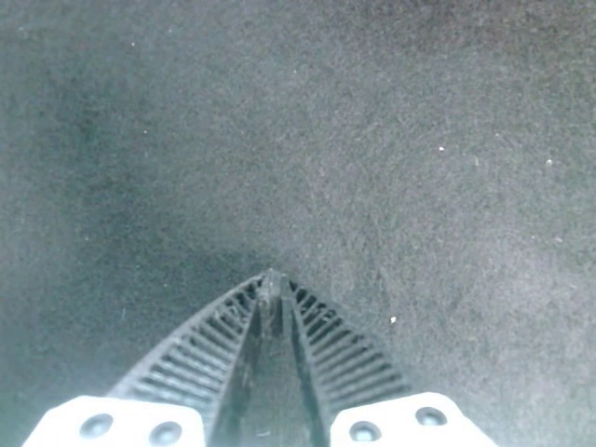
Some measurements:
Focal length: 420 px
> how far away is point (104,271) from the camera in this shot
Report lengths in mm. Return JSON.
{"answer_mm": 140}
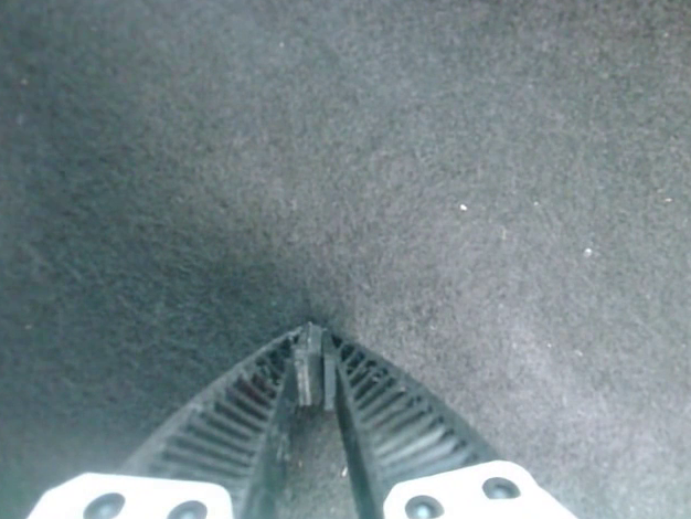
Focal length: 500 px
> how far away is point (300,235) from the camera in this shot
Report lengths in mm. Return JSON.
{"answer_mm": 128}
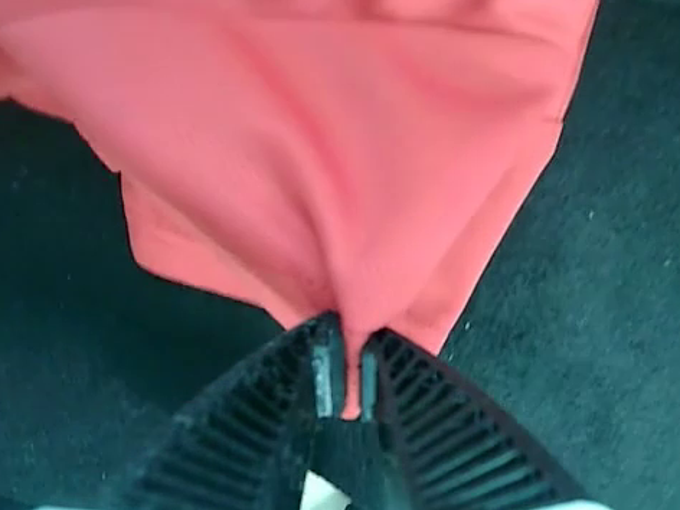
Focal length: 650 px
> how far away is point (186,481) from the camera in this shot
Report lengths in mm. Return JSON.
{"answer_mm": 90}
